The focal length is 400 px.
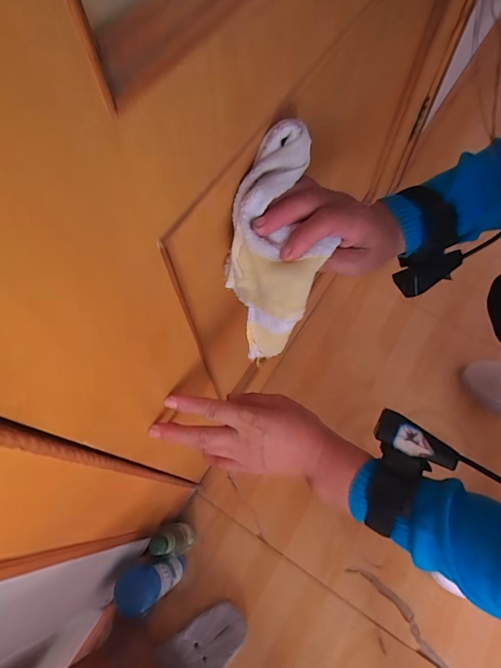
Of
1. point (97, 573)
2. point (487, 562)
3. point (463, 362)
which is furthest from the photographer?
point (463, 362)

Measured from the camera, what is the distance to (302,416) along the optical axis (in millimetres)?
375

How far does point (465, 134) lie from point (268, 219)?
4.433ft

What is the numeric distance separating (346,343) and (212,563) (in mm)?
514

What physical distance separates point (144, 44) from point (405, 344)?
848mm

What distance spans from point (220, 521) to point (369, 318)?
1.745 ft

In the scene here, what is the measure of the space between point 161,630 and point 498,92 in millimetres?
1676

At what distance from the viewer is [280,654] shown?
2.220 ft

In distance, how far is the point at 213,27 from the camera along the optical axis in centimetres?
17.1

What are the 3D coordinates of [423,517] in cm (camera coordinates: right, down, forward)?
(13.6, 14.4, 31.1)

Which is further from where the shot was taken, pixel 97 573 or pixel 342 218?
pixel 97 573

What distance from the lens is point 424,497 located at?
0.322 meters

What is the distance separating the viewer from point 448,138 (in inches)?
50.32

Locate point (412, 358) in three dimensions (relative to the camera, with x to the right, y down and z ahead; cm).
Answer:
(36.1, 5.4, 88.4)

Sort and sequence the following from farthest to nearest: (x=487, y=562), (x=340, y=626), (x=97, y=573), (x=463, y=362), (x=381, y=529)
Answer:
(x=463, y=362), (x=340, y=626), (x=97, y=573), (x=381, y=529), (x=487, y=562)

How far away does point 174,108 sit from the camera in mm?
175

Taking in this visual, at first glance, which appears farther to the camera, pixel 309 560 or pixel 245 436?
pixel 309 560

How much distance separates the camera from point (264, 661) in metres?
0.669

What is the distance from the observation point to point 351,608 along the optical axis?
70.8 centimetres

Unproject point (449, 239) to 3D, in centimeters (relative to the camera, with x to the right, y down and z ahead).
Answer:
(19.7, -9.3, 39.2)

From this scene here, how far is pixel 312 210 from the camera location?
30.9 centimetres

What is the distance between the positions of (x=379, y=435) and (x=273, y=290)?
0.170 metres
